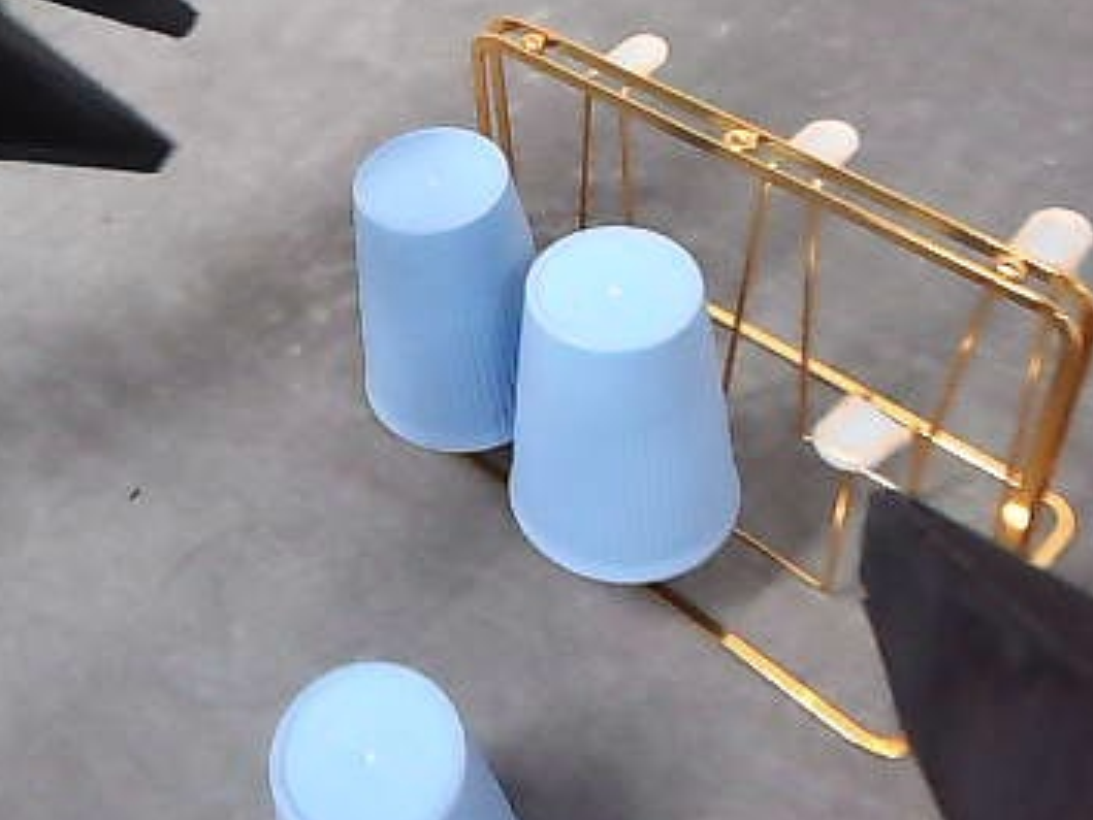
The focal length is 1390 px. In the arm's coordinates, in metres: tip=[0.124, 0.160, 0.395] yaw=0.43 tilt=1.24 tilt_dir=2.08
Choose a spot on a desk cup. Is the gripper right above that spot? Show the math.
Desk cup: at (404, 812)
Going straight down, the gripper lands: below the picture
Gap right in the picture ≈ -0.036 m
Gap up in the picture ≈ 0.086 m
Picture right, in the arm's axes = (cos(yaw), sin(yaw)) = (cos(0.43), sin(0.43)) = (0.909, 0.417)
Picture up, in the arm's axes = (-sin(yaw), cos(yaw)) = (-0.417, 0.909)
Move = gap right × picture right + gap up × picture up = -0.036 × (0.909, 0.417) + 0.086 × (-0.417, 0.909) = (-0.069, 0.063) m
New position = tip + move = (0.124, 0.160) + (-0.069, 0.063) = (0.055, 0.223) m
Length of the move = √((-0.069)² + 0.063²) = 0.093 m
Lined up (within 0.02 m)? 0.093 ≥ 0.02, so no
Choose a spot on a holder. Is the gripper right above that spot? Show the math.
Holder: at (763, 168)
Going straight down, the gripper lands: below the picture
Gap right in the picture ≈ 0.089 m
Gap up in the picture ≈ 0.267 m
Picture right, in the arm's axes = (cos(yaw), sin(yaw)) = (cos(0.43), sin(0.43)) = (0.909, 0.417)
Picture up, in the arm's axes = (-sin(yaw), cos(yaw)) = (-0.417, 0.909)
Move = gap right × picture right + gap up × picture up = 0.089 × (0.909, 0.417) + 0.267 × (-0.417, 0.909) = (-0.030, 0.280) m
New position = tip + move = (0.124, 0.160) + (-0.030, 0.280) = (0.094, 0.440) m
Length of the move = √((-0.030)² + 0.280²) = 0.282 m
Lined up (within 0.02 m)? 0.282 ≥ 0.02, so no
